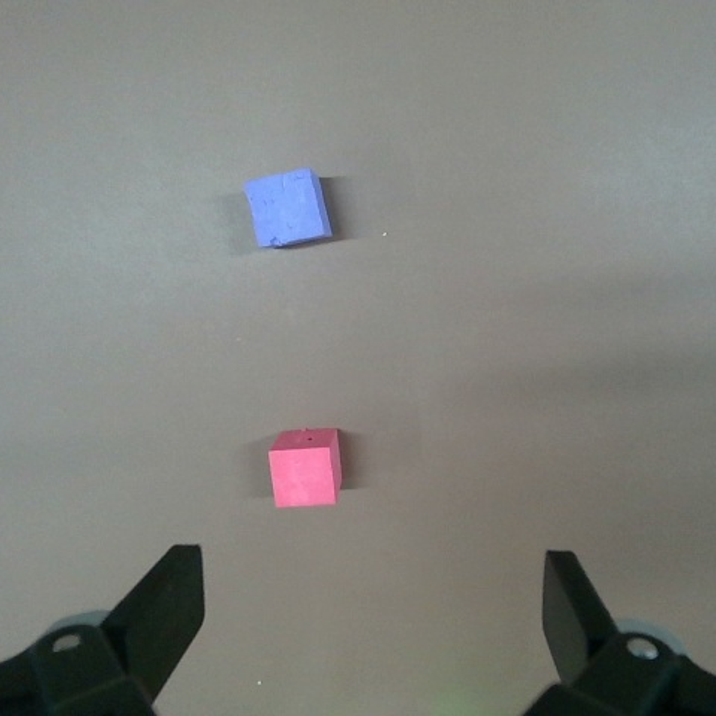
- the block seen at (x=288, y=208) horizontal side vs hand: Left
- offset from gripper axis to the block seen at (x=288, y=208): 0.099 meters left / 0.170 meters up
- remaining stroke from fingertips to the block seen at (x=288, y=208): 0.365 meters
